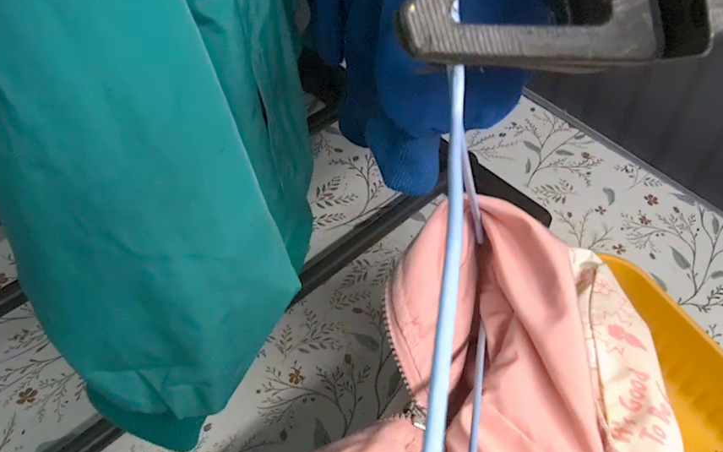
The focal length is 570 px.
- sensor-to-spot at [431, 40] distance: 18.0 cm
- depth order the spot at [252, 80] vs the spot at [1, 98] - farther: the spot at [252, 80]
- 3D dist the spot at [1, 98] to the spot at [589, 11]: 18.2 cm
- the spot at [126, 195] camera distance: 20.8 cm
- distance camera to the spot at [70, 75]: 18.3 cm
